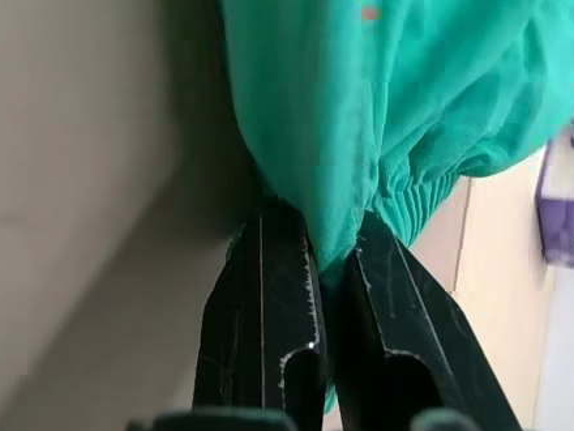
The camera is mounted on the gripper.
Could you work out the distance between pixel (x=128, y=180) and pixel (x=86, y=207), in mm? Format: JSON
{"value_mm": 8}

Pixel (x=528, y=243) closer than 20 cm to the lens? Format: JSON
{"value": false}

